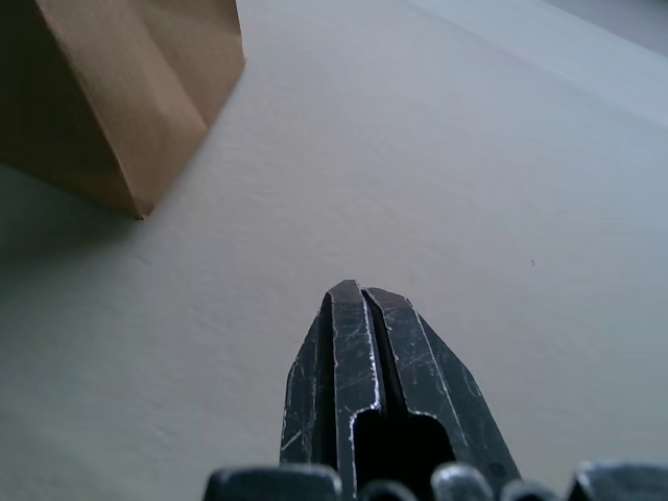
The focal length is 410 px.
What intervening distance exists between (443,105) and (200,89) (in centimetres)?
11.8

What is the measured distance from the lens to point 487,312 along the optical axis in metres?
0.165

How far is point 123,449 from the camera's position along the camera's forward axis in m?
0.125

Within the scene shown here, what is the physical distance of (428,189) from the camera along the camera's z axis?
0.186m

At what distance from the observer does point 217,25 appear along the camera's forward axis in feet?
0.562

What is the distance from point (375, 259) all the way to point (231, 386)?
0.074 m

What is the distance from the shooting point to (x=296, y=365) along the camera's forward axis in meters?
0.069

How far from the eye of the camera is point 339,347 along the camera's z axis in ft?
0.225

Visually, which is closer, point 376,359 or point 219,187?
point 376,359

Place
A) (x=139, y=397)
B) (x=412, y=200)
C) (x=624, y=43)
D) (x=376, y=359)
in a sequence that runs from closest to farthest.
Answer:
(x=376, y=359)
(x=139, y=397)
(x=412, y=200)
(x=624, y=43)

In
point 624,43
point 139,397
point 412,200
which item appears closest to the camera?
point 139,397

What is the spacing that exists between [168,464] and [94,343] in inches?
1.87

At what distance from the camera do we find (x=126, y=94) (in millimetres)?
126

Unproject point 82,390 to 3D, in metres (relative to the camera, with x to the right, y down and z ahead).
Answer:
(-0.079, 0.045, 0.131)

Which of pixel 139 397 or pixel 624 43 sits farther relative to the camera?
pixel 624 43

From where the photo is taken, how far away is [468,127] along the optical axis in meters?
0.205

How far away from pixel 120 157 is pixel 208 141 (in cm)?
5.2

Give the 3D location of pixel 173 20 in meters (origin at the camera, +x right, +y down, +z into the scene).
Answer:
(-0.055, -0.081, 0.144)

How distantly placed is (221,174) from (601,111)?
209 mm

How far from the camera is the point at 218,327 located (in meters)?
0.146

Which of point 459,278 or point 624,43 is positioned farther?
point 624,43

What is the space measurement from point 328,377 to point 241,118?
0.504ft

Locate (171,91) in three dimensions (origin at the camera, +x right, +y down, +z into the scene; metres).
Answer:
(-0.058, -0.059, 0.151)
